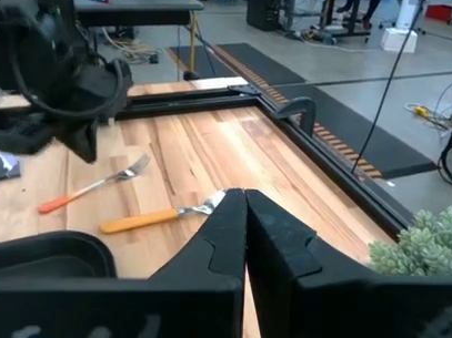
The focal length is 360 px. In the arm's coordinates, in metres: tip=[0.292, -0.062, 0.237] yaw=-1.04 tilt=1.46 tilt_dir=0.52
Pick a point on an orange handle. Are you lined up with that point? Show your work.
Orange handle: at (128, 223)
Spot straight below the gripper: below the image
Offset right in the image ≈ -0.108 m
Offset up in the image ≈ 0.267 m
Image right, in the arm's axes = (cos(yaw), sin(yaw)) = (cos(-1.04), sin(-1.04)) = (0.506, -0.862)
Image up, in the arm's axes = (-sin(yaw), cos(yaw)) = (0.862, 0.506)
Move = offset right × image right + offset up × image up = -0.108 × (0.506, -0.862) + 0.267 × (0.862, 0.506) = (0.176, 0.228) m
Goal = tip + move = (0.292, -0.062) + (0.176, 0.228) = (0.468, 0.166) m
Distance to move = √(0.176² + 0.228²) = 0.288 m
Lined up (within 0.02 m)? 0.288 ≥ 0.02, so no
